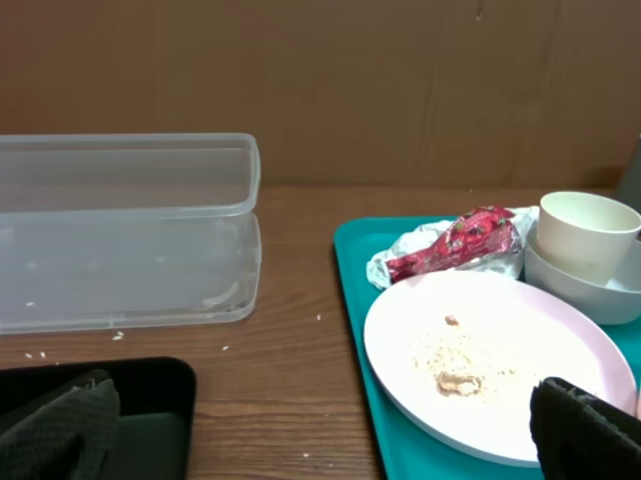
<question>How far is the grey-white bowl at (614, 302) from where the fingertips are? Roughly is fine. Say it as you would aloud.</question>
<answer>thirty-five centimetres</answer>
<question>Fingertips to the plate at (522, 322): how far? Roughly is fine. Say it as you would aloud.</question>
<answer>thirty-one centimetres</answer>
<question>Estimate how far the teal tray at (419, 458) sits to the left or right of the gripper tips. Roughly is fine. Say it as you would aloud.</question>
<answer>right six centimetres</answer>
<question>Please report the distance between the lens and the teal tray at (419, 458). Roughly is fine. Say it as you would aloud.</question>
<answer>twenty-six centimetres</answer>
